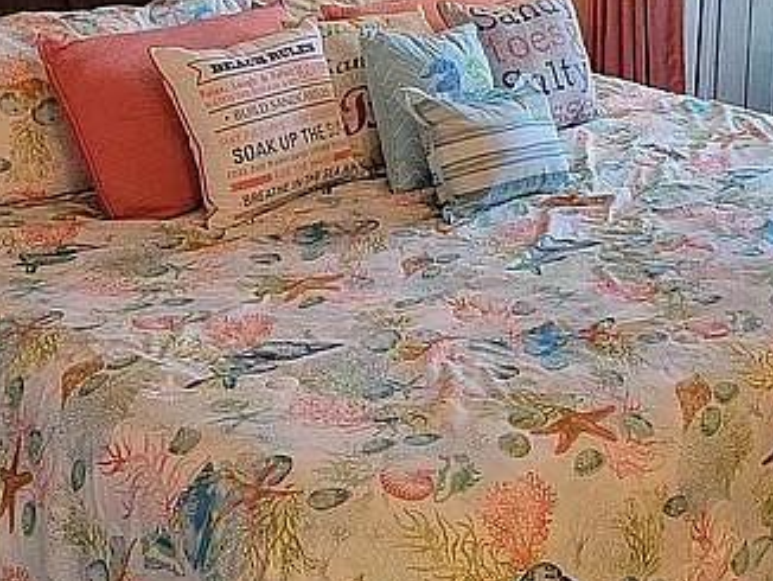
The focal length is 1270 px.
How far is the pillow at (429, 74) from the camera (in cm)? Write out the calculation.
Edge pixels: (420, 32), (420, 190)
Actual span: about 34.2 cm
Span in pixels = 190 - 32 = 158 px
Distance = focal length * actual span / span in pixels = 1270 * 34.2 / 158 = 274.9 cm
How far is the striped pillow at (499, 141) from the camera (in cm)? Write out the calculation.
Edge pixels: (424, 159), (557, 124)
Actual span: about 28.4 cm
Span in pixels = sqrt((557 - 424)^2 + (159 - 124)^2) = 138 px
Distance = focal length * actual span / span in pixels = 1270 * 28.4 / 138 = 261.4 cm
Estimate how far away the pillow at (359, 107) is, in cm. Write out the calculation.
Edge pixels: (373, 15), (373, 174)
Actual span: about 34.6 cm
Span in pixels = 174 - 15 = 159 px
Distance = focal length * actual span / span in pixels = 1270 * 34.6 / 159 = 276.4 cm
